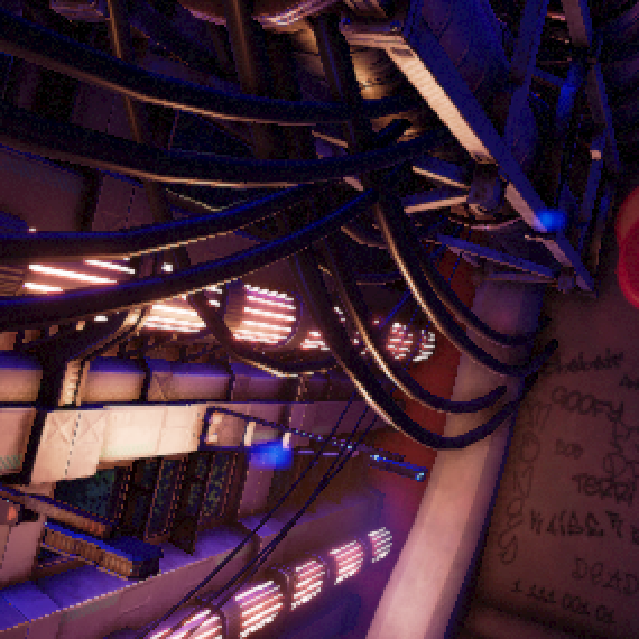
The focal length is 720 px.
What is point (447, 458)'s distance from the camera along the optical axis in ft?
40.8

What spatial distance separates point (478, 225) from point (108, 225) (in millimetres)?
4051

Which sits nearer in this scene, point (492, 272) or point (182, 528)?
point (182, 528)

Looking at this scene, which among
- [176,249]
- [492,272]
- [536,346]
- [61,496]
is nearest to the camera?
[176,249]

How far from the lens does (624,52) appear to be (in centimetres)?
865

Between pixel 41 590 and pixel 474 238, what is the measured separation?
1142 centimetres

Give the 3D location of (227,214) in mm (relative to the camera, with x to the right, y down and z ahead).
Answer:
(-461, -562, 3961)

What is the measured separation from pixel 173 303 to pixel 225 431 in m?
3.02

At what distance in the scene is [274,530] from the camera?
1257 centimetres

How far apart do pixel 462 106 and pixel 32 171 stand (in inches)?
170

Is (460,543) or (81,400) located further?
(460,543)

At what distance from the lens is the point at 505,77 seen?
243 inches

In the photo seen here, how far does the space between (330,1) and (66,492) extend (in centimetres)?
738

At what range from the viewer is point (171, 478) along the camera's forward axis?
36.3 feet

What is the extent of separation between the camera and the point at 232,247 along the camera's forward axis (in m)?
9.96

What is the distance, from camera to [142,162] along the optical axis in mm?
2861

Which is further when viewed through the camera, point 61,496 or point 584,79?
point 61,496

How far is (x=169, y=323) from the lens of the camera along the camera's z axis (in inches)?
337

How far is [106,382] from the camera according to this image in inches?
350

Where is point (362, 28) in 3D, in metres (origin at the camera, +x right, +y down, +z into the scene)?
(0.23, -1.44, 3.56)

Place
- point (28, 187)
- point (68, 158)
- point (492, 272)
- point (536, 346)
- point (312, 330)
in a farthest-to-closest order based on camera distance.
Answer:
1. point (536, 346)
2. point (492, 272)
3. point (312, 330)
4. point (28, 187)
5. point (68, 158)

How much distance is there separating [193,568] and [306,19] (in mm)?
8679

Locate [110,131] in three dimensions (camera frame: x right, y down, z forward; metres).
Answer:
(-2.21, -2.07, 8.34)
